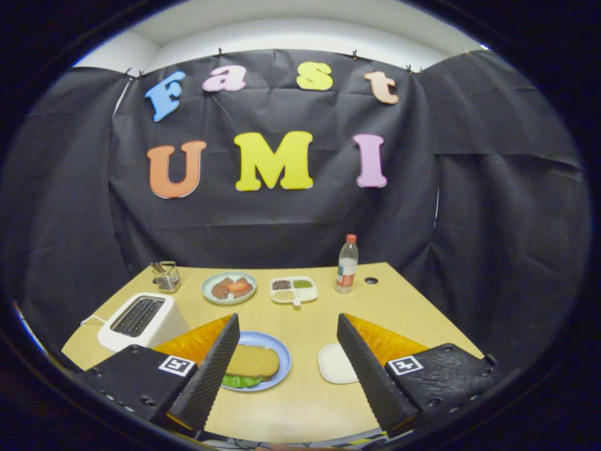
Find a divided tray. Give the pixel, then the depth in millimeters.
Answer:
(293,290), 660 millimeters

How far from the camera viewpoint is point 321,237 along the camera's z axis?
3.258 feet

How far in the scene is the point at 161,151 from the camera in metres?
0.769

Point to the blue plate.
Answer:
(282, 357)

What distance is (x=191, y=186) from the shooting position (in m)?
0.846

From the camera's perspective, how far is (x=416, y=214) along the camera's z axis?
0.966m

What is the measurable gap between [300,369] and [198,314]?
0.361 m

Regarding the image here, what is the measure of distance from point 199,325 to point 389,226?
39.37 inches

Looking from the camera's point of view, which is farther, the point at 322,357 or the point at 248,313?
the point at 248,313

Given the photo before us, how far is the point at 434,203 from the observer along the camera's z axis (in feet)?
3.028

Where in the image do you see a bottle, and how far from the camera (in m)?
(347,265), 0.632 m

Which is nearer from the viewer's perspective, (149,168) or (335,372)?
(335,372)

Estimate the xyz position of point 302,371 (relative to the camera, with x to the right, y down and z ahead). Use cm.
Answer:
(0.7, 35.7, 32.1)

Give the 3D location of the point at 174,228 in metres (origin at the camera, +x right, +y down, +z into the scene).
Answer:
(-0.615, 0.016, 0.854)

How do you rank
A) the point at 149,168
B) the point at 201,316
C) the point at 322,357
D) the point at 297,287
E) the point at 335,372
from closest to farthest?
1. the point at 335,372
2. the point at 322,357
3. the point at 201,316
4. the point at 297,287
5. the point at 149,168

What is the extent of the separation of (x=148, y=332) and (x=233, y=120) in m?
0.992

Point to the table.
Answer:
(296, 401)

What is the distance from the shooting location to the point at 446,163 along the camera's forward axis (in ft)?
2.637

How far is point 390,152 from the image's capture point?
88.9 cm

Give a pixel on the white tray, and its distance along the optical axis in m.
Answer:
(335, 363), 0.338 m

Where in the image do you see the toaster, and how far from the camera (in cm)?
[139,321], 24.0 cm

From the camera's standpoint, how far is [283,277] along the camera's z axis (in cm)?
75.2

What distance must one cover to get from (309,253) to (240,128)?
2.585 ft
